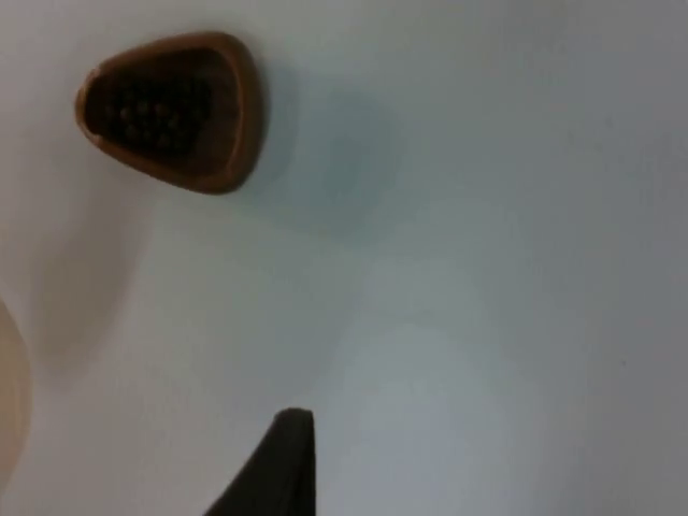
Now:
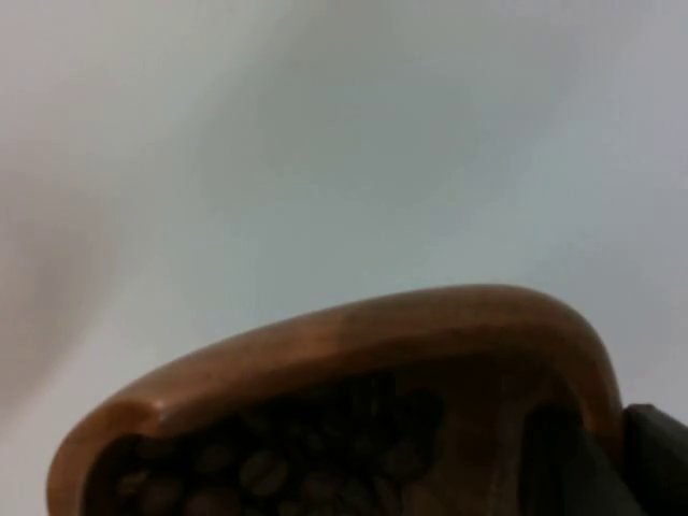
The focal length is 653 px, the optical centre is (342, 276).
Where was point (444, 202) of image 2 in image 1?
[462, 22]
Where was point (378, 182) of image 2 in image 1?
[386, 24]
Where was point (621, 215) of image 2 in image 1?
out of view
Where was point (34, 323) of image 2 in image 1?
[115, 242]
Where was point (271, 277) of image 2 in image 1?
[303, 152]
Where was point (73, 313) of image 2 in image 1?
[143, 227]
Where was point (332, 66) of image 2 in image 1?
out of view
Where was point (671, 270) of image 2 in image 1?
out of view
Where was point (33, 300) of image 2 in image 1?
[109, 223]
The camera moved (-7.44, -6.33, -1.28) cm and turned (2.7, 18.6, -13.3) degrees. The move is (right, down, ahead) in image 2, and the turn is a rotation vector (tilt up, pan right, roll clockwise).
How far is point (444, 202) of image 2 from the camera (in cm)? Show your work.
In image 1: (462, 22)
Lens distortion: small
Corrected for the turn = (462, 22) rotated by (-2.7, -18.6, 13.3) degrees = (300, 70)
Shift in x = 300 − 444 = -144 px
Pixels from centre = 300 − 342 = -42 px
Depth = (focal length × move right − pixels from centre × move ahead) ÷ shift = (653 × (-7.44) − (-42) × (-1.28)) ÷ (-144) = (-4858.32 − 53.76) ÷ (-144) = -4912.08 ÷ (-144) = 34.1 cm
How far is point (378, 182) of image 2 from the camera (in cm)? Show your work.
In image 1: (386, 24)
Lens distortion: small
Corrected for the turn = (386, 24) rotated by (-2.7, -18.6, 13.3) degrees = (228, 47)
Shift in x = 228 − 378 = -150 px
Pixels from centre = 228 − 342 = -114 px
Depth = (focal length × move right − pixels from centre × move ahead) ÷ shift = (653 × (-7.44) − (-114) × (-1.28)) ÷ (-150) = (-4858.32 − 145.92) ÷ (-150) = -5004.24 ÷ (-150) = 33.4 cm
